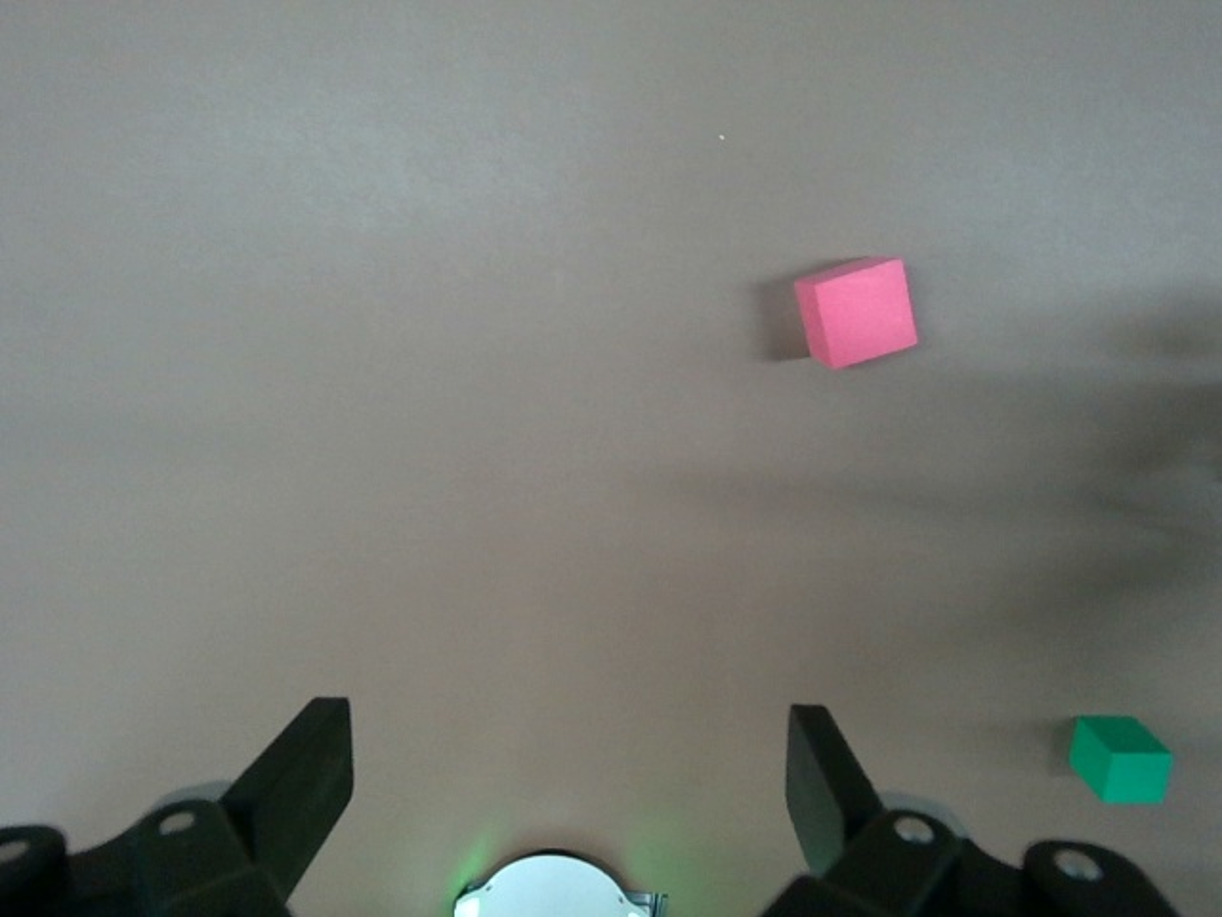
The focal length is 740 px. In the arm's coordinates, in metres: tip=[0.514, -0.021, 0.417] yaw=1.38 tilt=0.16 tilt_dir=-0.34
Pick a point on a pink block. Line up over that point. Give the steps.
Pink block: pixel (854, 304)
Where the gripper would land: (616, 412)
Error right in the picture: about 0.161 m
Error up in the picture: about 0.082 m
Picture right, in the arm's axes = (cos(yaw), sin(yaw)) = (cos(1.38), sin(1.38)) = (0.190, 0.982)
Picture up, in the arm's axes = (-sin(yaw), cos(yaw)) = (-0.982, 0.190)
Move = error right * picture right + error up * picture up = 0.161 * (0.190, 0.982) + 0.082 * (-0.982, 0.190) = (-0.050, 0.174) m
Goal = tip + move = (0.514, -0.021) + (-0.050, 0.174) = (0.464, 0.153) m
Length of the move = sqrt((-0.050)^2 + 0.174^2) = 0.181 m
Lined up to begin with (within 0.02 m)? 0.181 >= 0.02, so no
